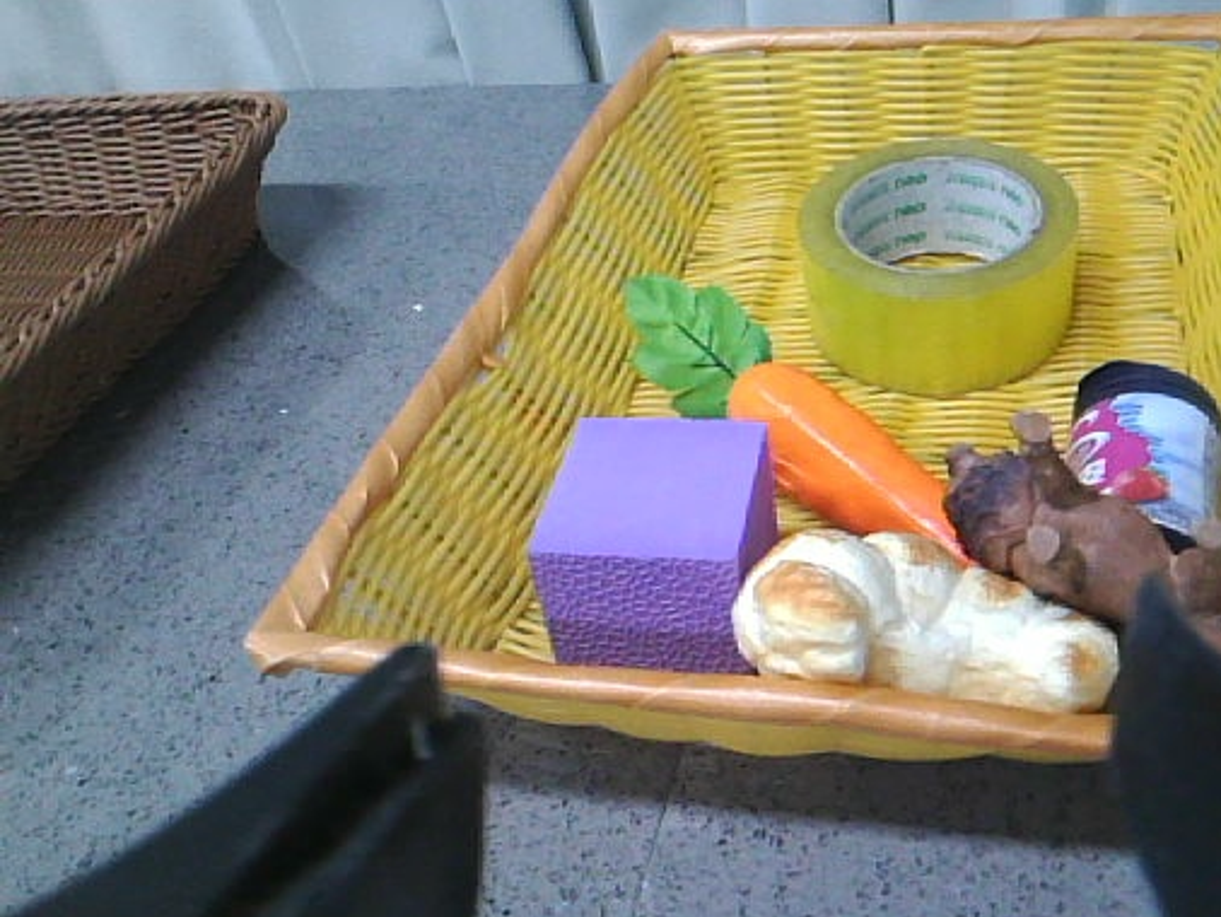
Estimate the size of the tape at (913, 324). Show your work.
Actual span ~ 10.4 cm
Edge pixels: (805, 277), (1074, 257)
Apparent span = sqrt((1074 - 805)**2 + (277 - 257)**2) = 270 px
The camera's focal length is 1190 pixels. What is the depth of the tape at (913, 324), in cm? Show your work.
Distance = focal length * actual span / apparent span = 1190 * 10.4 / 270 = 45.8 cm
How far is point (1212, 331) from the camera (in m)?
0.45
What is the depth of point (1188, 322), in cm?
47.5
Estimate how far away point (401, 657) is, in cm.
10.7
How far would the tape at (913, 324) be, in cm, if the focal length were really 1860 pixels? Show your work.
Distance = focal length * actual span / apparent span = 1860 * 10.4 / 270 = 71.6 cm
